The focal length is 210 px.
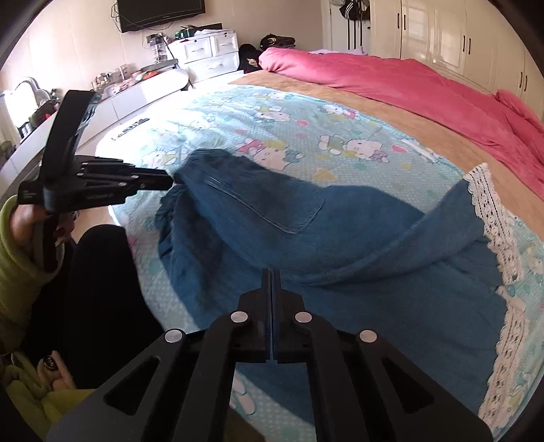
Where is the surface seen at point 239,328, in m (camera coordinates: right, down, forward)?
(-0.011, 0.039, 0.071)

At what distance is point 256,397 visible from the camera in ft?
0.421

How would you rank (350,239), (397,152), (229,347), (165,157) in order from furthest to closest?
1. (165,157)
2. (397,152)
3. (350,239)
4. (229,347)

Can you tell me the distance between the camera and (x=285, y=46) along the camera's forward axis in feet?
5.538

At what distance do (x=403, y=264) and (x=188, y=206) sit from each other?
227 mm

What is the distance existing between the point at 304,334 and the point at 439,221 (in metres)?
0.207

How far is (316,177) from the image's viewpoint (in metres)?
0.289

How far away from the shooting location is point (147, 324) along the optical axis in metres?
0.182

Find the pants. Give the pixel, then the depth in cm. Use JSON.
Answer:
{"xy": [306, 238], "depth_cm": 19.0}

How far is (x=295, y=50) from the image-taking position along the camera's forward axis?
2.225 ft

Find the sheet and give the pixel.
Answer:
(451, 180)

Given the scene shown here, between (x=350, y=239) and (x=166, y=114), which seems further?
(x=166, y=114)

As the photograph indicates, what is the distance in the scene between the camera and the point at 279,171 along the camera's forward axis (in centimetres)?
30.5

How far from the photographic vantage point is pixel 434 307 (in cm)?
12.9

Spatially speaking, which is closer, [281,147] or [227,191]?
[227,191]

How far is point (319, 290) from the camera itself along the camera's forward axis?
0.550ft

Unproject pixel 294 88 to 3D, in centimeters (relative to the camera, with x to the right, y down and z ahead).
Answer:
(8.8, -47.6, 61.7)

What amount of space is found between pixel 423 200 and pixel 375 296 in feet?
0.603

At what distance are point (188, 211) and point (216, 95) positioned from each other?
0.623 m
